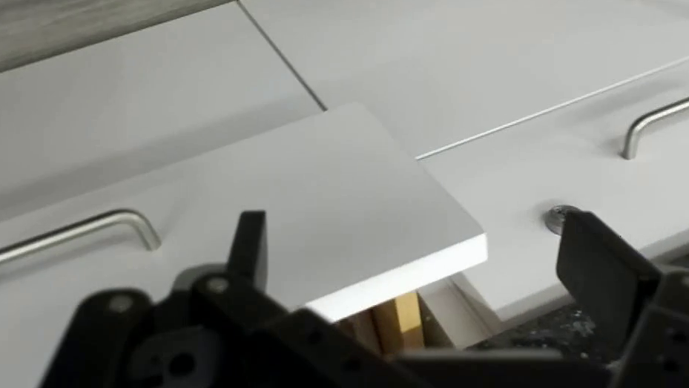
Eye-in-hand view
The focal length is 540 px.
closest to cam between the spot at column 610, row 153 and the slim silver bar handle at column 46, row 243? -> slim silver bar handle at column 46, row 243
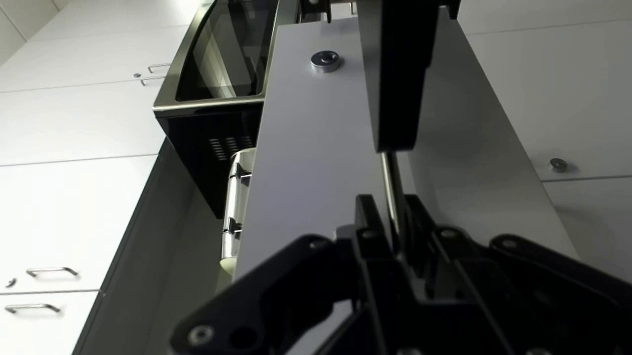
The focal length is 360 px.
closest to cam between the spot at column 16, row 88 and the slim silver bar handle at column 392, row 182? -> slim silver bar handle at column 392, row 182
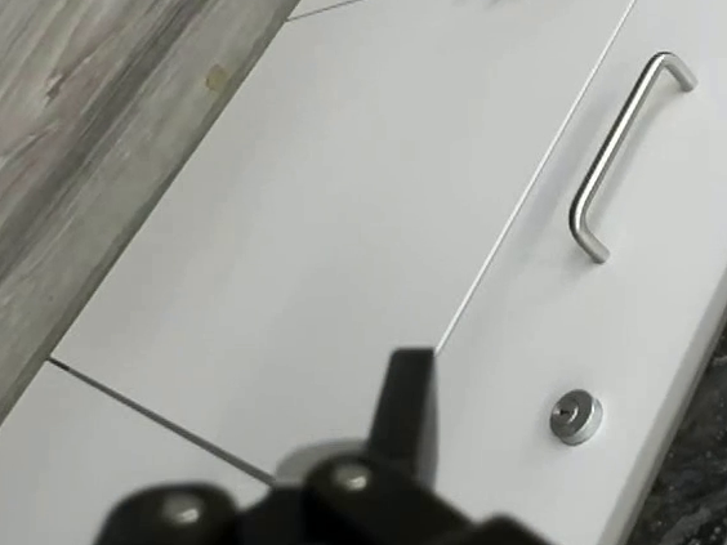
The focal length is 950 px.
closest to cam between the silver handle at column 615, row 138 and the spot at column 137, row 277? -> silver handle at column 615, row 138
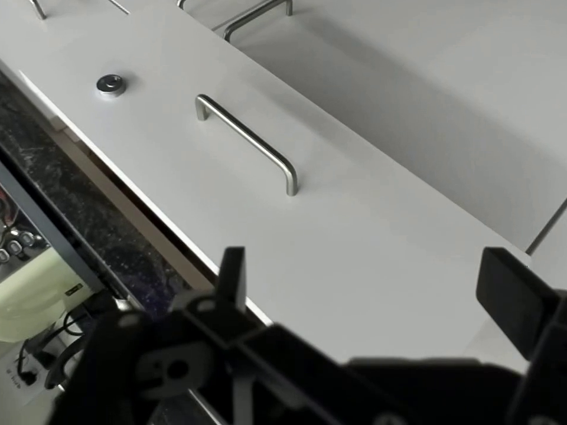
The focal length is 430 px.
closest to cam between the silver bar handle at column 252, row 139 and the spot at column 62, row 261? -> silver bar handle at column 252, row 139
